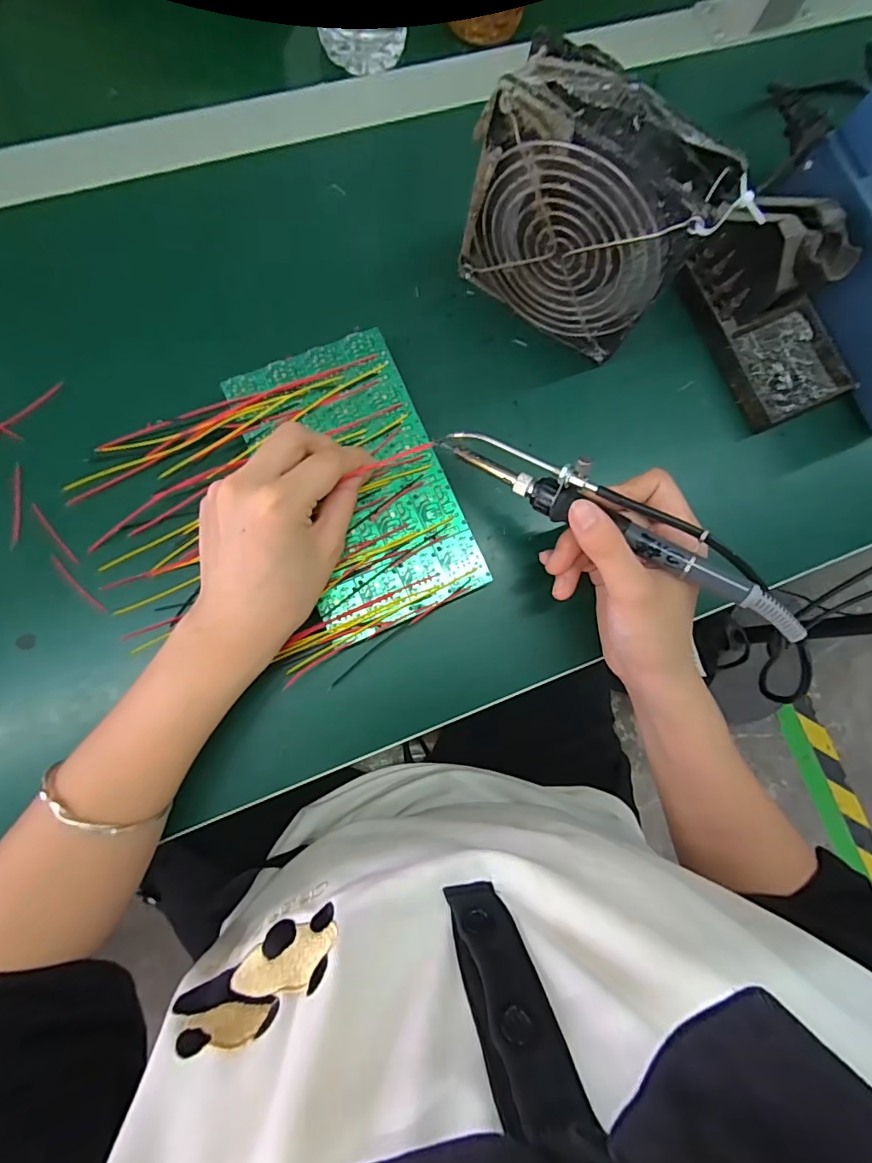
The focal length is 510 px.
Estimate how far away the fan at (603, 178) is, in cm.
28.9
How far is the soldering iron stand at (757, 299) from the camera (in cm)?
33.2
